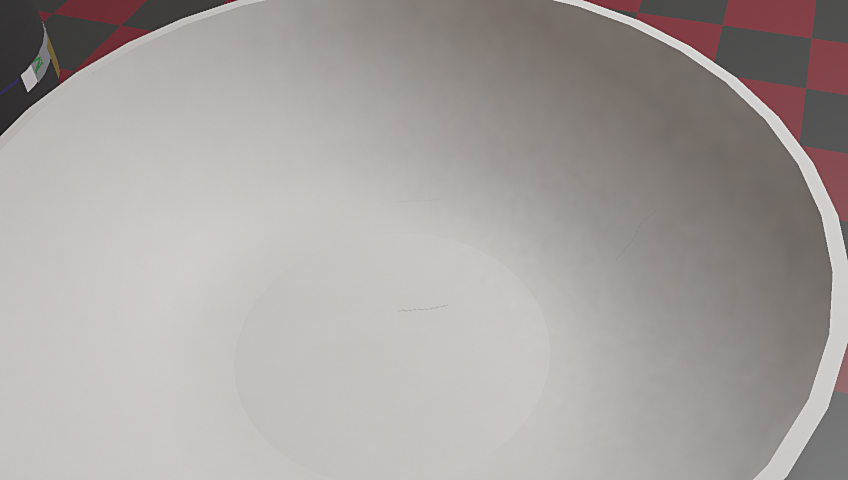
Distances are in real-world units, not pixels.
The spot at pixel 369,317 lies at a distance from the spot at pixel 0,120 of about 12.7cm.
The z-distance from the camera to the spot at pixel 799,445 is 14.0cm.
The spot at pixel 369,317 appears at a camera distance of 21.7cm.
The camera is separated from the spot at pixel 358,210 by 24.1cm.
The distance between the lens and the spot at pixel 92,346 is 19.8cm.
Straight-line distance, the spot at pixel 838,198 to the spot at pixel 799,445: 12.3cm.
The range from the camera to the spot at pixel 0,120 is 26.3cm.
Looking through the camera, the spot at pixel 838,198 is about 24.4cm away.
